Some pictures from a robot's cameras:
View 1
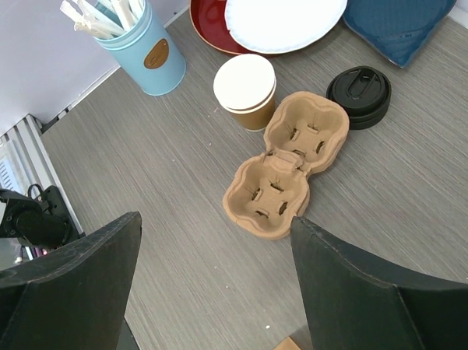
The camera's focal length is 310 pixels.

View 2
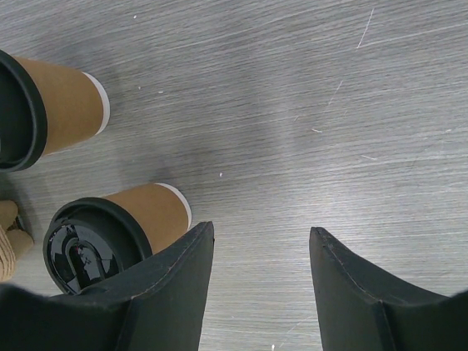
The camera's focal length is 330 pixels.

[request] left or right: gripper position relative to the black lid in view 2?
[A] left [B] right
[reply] B
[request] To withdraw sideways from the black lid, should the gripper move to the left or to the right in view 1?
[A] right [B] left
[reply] B
